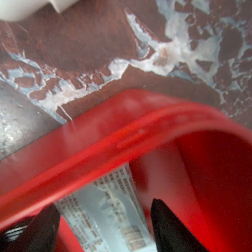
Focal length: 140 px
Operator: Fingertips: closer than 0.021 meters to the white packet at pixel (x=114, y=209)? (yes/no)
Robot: yes
